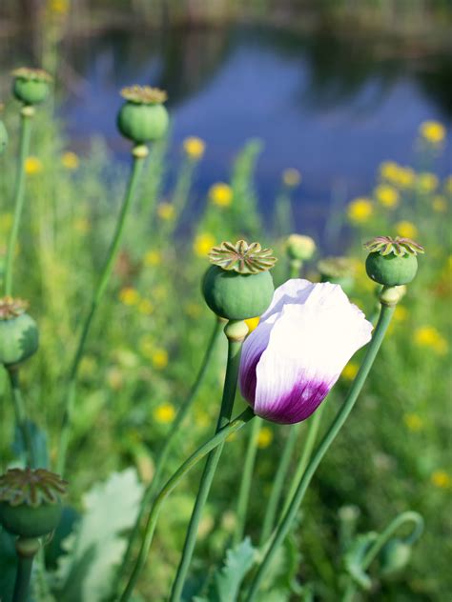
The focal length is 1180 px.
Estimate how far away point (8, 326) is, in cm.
63.9
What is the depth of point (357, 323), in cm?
54.6
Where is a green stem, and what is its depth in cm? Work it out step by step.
Position in the image: (96, 300)
Opposite edges: (56, 469), (139, 146)
Apparent size = √((139 - 56)² + (469 - 146)²) = 333 px
Actual size ≈ 21.1 cm
Distance = focal length × actual size / apparent size = 1180 × 21.1 / 333 = 74.8 cm
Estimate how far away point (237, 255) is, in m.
0.54
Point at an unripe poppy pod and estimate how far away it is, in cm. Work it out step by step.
Position in the image: (143, 114)
Opposite edges: (142, 143), (144, 86)
Apparent size = √((144 - 142)² + (143 - 86)²) = 57 px
Actual size ≈ 3.6 cm
Distance = focal length × actual size / apparent size = 1180 × 3.6 / 57 = 74.5 cm
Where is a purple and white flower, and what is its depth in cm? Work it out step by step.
Position in the image: (300, 350)
Opposite edges: (258, 414), (339, 287)
Apparent size = √((339 - 258)² + (414 - 287)²) = 151 px
Actual size ≈ 7.0 cm
Distance = focal length × actual size / apparent size = 1180 × 7.0 / 151 = 54.7 cm
